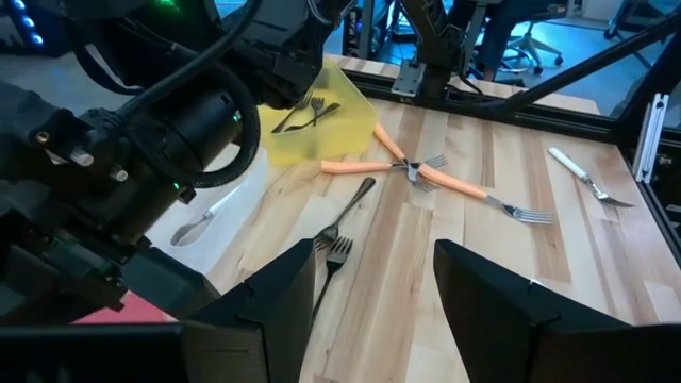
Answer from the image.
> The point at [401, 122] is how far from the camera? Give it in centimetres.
It's roughly 66.1 centimetres from the lens.
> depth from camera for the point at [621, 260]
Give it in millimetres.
About 444 millimetres.
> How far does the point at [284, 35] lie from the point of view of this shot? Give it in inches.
About 9.4 inches.
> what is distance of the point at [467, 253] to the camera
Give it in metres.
Roughly 0.094 metres.
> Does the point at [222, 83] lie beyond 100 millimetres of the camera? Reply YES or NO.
YES
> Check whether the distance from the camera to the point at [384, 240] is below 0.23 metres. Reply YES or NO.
NO
